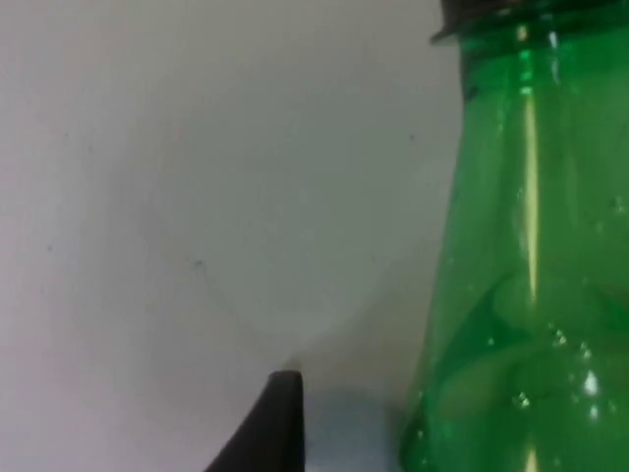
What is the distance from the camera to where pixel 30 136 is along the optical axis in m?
0.111

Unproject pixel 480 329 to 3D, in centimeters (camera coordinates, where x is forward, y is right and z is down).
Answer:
(11.0, 2.9, 1.5)

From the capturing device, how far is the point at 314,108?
11.1 centimetres

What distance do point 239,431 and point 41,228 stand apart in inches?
2.20

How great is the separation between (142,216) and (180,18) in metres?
0.036

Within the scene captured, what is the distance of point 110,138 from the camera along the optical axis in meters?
0.111

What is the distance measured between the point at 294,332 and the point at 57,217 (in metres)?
0.050

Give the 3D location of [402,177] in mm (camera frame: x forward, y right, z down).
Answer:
(114, 16, -13)

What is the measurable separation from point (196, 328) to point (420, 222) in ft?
0.159

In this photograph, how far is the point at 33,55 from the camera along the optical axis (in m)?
0.108

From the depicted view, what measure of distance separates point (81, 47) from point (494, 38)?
73 millimetres

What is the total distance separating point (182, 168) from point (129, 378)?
0.043 metres

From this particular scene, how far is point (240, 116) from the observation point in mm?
111

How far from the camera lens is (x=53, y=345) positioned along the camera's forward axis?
0.389ft

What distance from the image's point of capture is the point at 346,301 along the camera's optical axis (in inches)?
4.66

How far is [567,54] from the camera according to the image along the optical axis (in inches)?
4.07

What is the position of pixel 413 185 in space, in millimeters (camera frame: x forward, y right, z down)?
(114, 18, -12)

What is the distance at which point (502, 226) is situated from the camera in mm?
108
